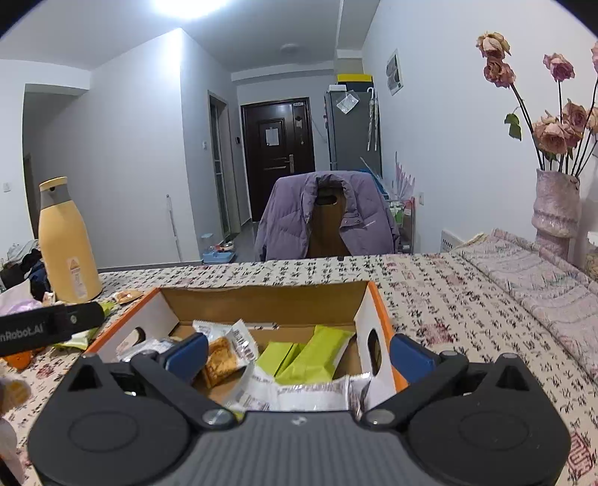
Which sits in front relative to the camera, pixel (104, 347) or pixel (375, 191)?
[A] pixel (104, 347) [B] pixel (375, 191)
[A] pixel (104, 347)

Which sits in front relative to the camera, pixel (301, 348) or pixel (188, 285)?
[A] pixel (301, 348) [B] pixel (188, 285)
[A] pixel (301, 348)

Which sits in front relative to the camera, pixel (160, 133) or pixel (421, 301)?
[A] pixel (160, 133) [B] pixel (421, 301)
[B] pixel (421, 301)

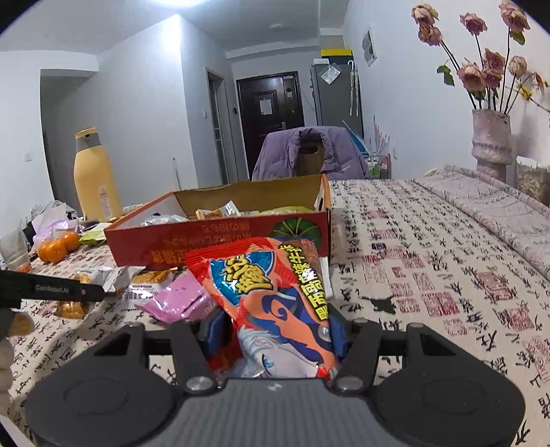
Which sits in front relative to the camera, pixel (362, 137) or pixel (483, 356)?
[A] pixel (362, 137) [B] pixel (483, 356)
[B] pixel (483, 356)

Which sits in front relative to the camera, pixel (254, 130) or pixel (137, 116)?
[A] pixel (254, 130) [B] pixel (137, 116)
[B] pixel (137, 116)

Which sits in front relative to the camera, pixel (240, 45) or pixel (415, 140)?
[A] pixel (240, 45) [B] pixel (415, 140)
[B] pixel (415, 140)

